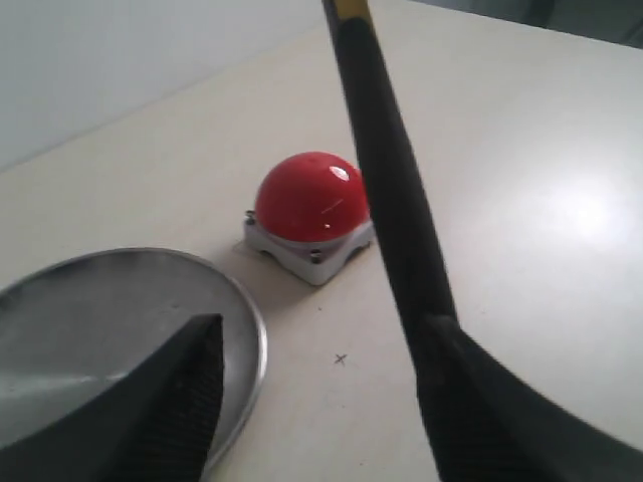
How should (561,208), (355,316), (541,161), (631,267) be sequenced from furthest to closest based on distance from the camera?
(541,161), (561,208), (631,267), (355,316)

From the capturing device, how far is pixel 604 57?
74.0 cm

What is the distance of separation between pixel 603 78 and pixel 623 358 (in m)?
0.48

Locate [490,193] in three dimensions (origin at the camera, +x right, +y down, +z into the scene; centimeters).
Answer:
(16.4, -2.4, 47.5)

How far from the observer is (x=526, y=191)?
18.81 inches

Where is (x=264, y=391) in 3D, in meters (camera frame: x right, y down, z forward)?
(-0.034, 0.107, 0.309)

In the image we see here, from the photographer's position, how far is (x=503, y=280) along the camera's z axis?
1.269ft

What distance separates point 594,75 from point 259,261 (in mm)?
570

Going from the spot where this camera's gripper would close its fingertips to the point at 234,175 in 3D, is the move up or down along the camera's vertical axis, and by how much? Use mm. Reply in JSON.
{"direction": "up", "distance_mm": 75}

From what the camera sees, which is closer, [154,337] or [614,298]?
[154,337]

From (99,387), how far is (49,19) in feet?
1.14

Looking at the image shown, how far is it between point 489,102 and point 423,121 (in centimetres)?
10.2

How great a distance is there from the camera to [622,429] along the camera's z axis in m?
0.30

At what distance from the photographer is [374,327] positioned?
1.143 ft

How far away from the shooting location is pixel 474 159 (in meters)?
0.52

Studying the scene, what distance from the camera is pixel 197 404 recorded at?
9.7 centimetres

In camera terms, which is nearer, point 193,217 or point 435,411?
point 435,411

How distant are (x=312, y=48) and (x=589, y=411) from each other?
60.2 cm

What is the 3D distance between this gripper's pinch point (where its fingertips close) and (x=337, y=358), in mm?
217

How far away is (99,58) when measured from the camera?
52.2cm

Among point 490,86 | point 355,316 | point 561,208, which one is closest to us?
point 355,316

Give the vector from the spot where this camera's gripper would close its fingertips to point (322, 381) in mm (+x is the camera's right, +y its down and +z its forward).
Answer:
(0, 71, 195)

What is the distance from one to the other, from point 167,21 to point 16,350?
1.318ft

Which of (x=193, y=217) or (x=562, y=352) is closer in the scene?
(x=562, y=352)

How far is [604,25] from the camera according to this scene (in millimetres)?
2262

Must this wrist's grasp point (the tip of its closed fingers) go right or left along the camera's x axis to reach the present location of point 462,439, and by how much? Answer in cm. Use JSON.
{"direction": "right", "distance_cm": 2.4}

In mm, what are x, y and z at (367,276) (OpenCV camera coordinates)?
(37, 45, 386)
